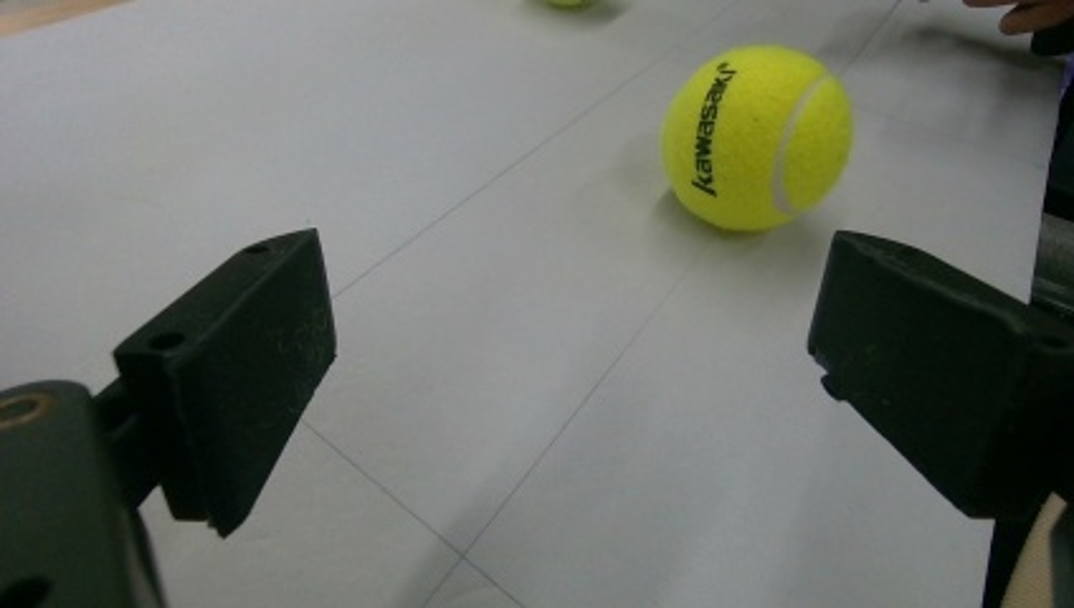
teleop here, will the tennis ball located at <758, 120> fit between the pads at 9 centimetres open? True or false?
True

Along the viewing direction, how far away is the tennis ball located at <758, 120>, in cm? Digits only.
17.9

